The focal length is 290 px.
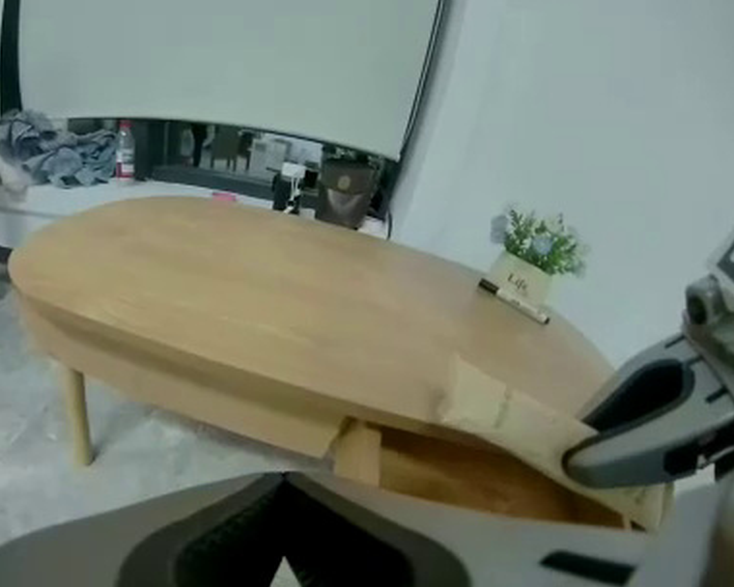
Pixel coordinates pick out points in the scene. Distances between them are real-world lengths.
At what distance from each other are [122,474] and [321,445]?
1.574ft

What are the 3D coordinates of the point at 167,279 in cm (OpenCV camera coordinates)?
(-20.4, -2.0, 25.6)

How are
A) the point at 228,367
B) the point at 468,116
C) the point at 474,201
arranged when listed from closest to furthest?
the point at 228,367 → the point at 468,116 → the point at 474,201

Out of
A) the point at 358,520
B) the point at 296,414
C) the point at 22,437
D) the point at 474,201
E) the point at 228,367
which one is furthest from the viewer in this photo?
the point at 474,201

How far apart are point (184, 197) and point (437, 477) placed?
679 mm

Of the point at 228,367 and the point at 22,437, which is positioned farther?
the point at 22,437

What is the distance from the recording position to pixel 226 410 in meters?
0.253

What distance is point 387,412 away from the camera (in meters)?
0.209

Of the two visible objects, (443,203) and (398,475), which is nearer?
(398,475)

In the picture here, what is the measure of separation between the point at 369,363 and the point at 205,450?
0.503 m

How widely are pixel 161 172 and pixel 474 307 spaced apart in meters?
1.150

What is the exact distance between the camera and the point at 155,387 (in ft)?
0.782

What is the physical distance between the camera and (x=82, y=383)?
0.303 meters

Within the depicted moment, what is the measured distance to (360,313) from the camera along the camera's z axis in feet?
1.060

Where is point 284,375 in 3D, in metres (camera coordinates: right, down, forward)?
(-0.058, 0.060, 0.202)

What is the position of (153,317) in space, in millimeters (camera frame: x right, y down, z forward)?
(-175, 17, 199)

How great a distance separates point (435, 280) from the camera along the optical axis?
1.695ft

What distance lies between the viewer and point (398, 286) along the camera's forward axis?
1.428ft

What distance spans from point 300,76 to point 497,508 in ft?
3.334

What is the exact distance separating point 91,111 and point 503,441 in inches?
57.35

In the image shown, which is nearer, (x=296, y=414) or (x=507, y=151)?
(x=296, y=414)

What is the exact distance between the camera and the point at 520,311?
540 mm

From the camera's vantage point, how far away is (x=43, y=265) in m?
0.195
